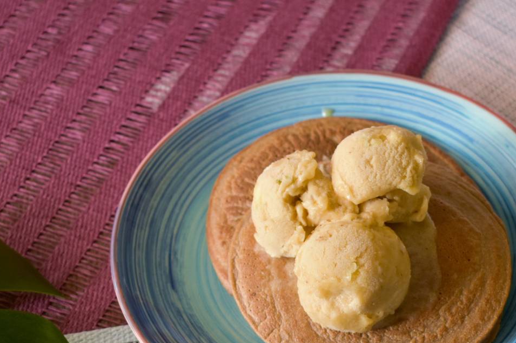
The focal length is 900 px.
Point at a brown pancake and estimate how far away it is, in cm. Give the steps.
Pixel: (419, 317)
Edge pixels: (255, 328), (509, 271)
Size in pixels = √((509 - 255)² + (328 - 271)²) = 260 px
Physical size ≈ 11.3 cm
Distance from the camera = focal length × physical size / size in pixels = 900 × 11.3 / 260 = 39.1 cm
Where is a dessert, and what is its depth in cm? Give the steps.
Pixel: (359, 252)
Edge pixels: (218, 179), (498, 325)
Size in pixels = √((498 - 218)² + (325 - 179)²) = 316 px
Physical size ≈ 13.5 cm
Distance from the camera = focal length × physical size / size in pixels = 900 × 13.5 / 316 = 38.4 cm
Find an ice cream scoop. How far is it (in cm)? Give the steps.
Pixel: (352, 273)
Edge pixels: (302, 304), (403, 244)
Size in pixels = √((403 - 302)² + (304 - 244)²) = 117 px
Physical size ≈ 4.8 cm
Distance from the camera = focal length × physical size / size in pixels = 900 × 4.8 / 117 = 36.9 cm
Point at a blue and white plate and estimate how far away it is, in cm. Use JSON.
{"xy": [214, 317], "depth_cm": 42.0}
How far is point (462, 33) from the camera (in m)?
0.526
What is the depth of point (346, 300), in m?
0.363
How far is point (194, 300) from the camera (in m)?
0.426
